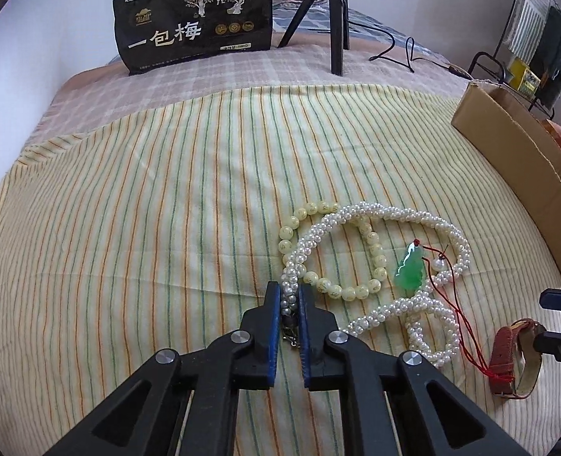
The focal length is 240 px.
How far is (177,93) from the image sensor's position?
0.699 ft

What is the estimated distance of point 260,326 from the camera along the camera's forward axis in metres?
0.085

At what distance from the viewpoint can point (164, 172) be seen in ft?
0.500

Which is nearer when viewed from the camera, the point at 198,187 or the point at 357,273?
the point at 357,273

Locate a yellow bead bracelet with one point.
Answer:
(341, 291)

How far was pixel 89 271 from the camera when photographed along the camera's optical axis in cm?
11.2

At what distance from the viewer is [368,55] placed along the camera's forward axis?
1.023 feet

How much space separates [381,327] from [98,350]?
15.3cm

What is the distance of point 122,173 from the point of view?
0.151 metres

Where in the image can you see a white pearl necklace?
(388,217)

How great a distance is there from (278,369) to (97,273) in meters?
0.116

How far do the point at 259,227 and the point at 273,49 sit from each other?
32.2cm

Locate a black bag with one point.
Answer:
[196, 25]

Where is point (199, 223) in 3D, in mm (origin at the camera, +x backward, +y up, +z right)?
(-133, 2, -46)

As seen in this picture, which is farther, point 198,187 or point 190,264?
point 198,187

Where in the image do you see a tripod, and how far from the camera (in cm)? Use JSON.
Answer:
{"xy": [335, 25], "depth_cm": 22.7}

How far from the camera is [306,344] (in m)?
0.076

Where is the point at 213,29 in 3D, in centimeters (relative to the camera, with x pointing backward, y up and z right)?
(-24.6, 28.2, -9.8)

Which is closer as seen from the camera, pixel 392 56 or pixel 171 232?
pixel 171 232

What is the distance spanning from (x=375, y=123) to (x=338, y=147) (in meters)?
0.058

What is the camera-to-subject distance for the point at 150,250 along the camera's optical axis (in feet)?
0.402

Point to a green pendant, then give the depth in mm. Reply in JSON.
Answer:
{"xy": [411, 270], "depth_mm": 121}
